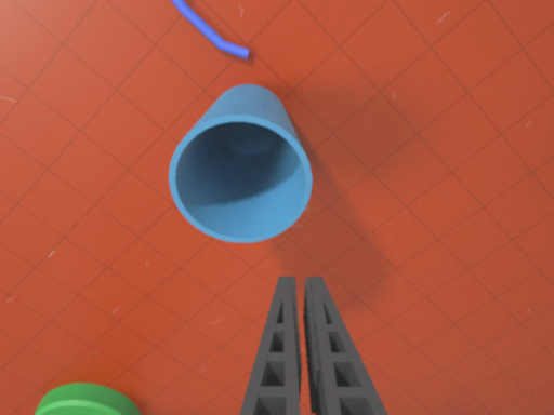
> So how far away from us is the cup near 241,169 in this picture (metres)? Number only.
0.291
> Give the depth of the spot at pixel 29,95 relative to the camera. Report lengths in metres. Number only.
0.291
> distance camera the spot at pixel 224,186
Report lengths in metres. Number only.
0.272
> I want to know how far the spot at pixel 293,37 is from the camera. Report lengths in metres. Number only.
0.275
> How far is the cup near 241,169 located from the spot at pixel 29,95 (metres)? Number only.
0.132
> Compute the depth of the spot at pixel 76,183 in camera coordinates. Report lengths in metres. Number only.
0.319
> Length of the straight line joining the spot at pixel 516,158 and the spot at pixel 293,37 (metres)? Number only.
0.160
